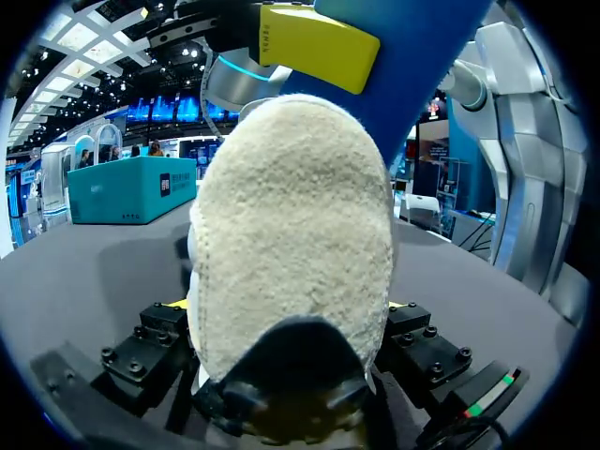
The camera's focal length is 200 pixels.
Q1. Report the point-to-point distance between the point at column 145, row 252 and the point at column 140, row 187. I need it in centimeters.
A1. ~17.3 centimeters.

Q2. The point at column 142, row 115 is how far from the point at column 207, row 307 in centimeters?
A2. ~686.0 centimeters.

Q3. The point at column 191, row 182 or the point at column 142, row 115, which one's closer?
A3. The point at column 191, row 182.

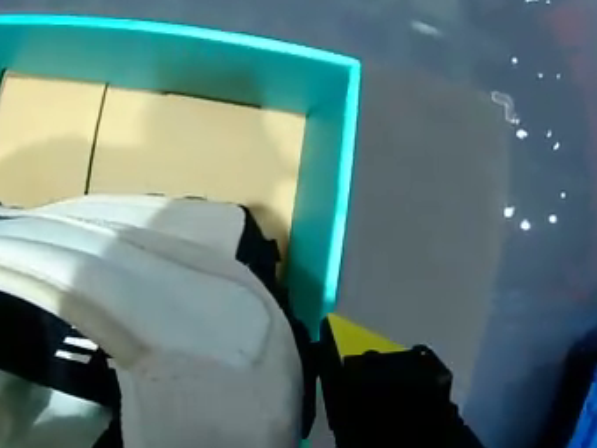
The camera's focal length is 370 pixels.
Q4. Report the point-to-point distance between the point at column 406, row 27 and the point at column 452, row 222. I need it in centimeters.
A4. ~24.7 centimeters.

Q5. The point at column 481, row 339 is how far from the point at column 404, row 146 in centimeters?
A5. ~27.8 centimeters.

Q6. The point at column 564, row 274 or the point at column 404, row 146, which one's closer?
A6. The point at column 404, row 146.

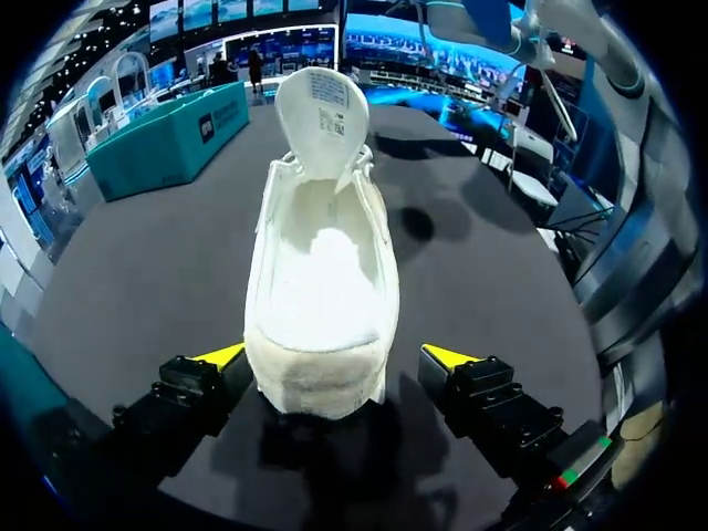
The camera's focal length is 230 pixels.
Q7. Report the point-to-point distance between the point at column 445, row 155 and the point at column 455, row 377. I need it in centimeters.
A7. ~48.8 centimeters.

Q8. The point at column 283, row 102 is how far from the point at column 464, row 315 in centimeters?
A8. ~23.3 centimeters.

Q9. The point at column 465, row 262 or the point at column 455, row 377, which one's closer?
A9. The point at column 455, row 377.

